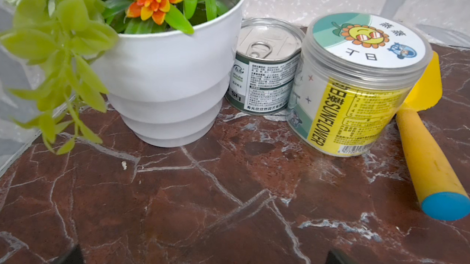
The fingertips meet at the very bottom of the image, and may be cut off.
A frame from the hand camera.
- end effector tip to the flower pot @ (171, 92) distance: 100 mm.
